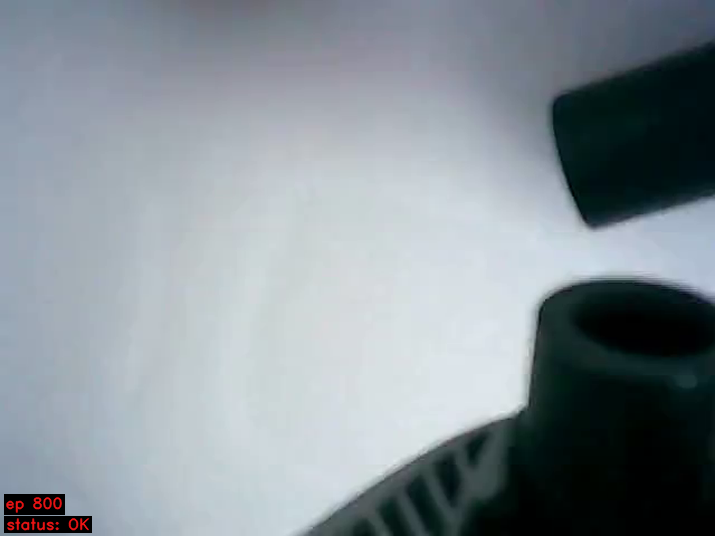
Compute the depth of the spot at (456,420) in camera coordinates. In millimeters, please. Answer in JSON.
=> {"estimate_mm": 172}
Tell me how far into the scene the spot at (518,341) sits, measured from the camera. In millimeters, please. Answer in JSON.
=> {"estimate_mm": 182}
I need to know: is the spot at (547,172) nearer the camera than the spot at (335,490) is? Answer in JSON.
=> {"estimate": false}
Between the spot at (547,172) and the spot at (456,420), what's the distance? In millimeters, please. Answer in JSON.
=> {"estimate_mm": 105}
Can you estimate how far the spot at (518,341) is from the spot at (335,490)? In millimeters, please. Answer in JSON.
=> {"estimate_mm": 81}
